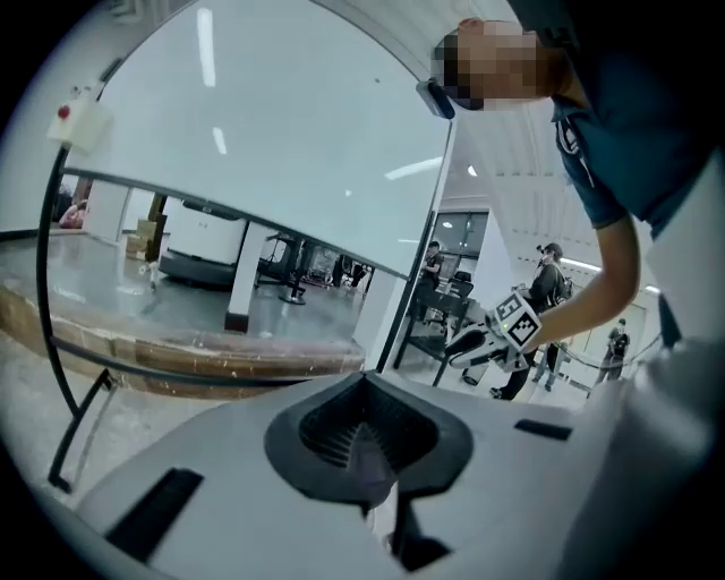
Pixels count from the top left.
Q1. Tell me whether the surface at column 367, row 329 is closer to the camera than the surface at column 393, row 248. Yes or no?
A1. no

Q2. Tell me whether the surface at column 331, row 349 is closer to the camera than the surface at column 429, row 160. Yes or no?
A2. no

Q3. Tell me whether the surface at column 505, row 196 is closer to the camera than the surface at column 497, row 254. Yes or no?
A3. yes

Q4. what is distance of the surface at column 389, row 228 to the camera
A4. 55.9 cm

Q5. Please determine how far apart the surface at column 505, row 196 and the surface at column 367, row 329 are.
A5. 285.3 cm

